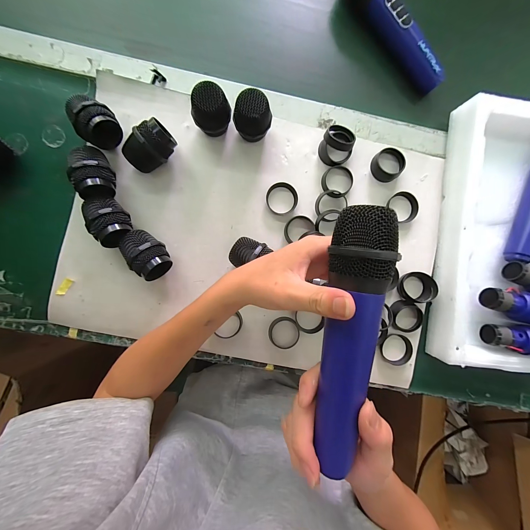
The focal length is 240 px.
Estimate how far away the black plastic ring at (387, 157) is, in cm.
34.0
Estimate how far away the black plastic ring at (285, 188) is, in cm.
33.8
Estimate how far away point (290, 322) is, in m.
0.335
